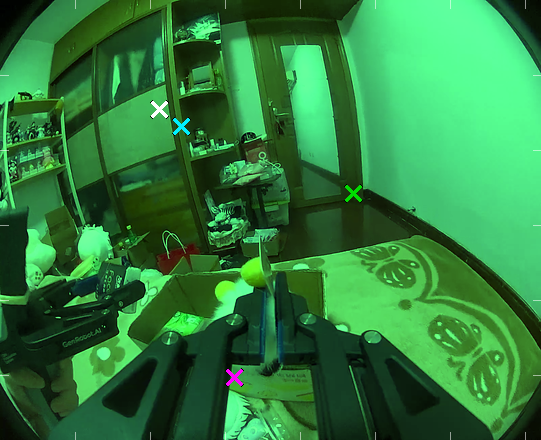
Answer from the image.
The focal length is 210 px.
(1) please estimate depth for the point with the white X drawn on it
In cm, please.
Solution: It's about 108.4cm away.
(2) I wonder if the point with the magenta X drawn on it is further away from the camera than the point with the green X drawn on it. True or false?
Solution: False.
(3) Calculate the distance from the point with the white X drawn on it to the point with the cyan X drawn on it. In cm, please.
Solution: approx 21.8cm
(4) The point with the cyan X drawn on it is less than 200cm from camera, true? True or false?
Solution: True.
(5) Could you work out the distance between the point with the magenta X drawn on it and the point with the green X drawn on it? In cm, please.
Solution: I'd say 215.2cm.
